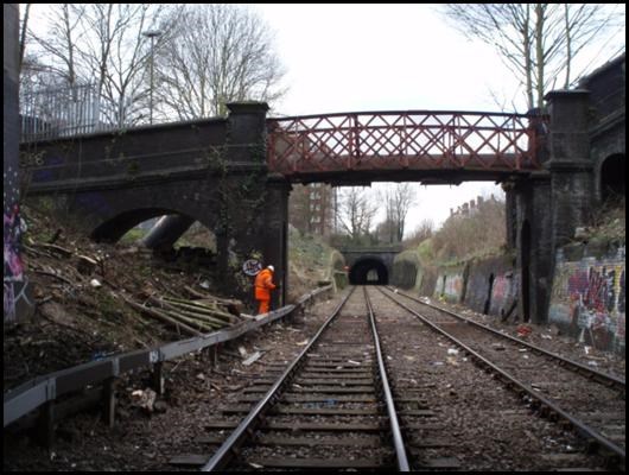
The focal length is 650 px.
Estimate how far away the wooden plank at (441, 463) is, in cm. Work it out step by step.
Opposite edges: (422, 463), (460, 463)
True size ~ 31.6 cm
Apparent size = 460 - 422 = 38 px
Depth = focal length * true size / apparent size = 650 * 31.6 / 38 = 540.5 cm
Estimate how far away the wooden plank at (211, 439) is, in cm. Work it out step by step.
Opposite edges: (196, 438), (227, 438)
True size ~ 28.8 cm
Apparent size = 227 - 196 = 31 px
Depth = focal length * true size / apparent size = 650 * 28.8 / 31 = 603.9 cm
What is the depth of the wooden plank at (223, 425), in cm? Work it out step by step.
Opposite edges: (204, 426), (238, 425)
True size ~ 34.5 cm
Apparent size = sqrt((238 - 204)**2 + (426 - 425)**2) = 34 px
Depth = focal length * true size / apparent size = 650 * 34.5 / 34 = 659.6 cm
